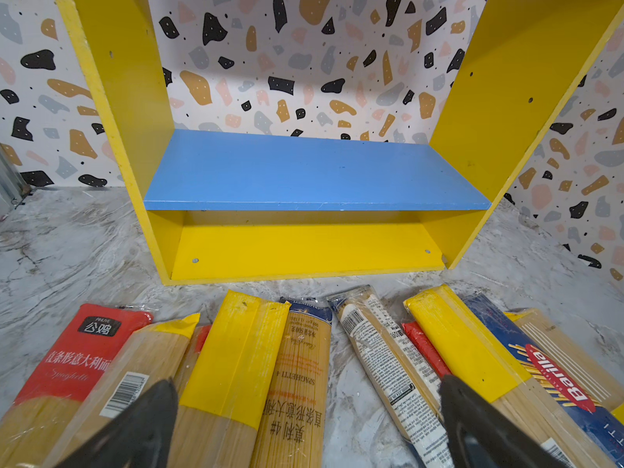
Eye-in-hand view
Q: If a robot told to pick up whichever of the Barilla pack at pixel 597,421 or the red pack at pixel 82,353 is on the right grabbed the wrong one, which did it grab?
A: the red pack
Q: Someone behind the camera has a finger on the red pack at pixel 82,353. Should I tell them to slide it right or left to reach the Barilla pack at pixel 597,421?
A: right
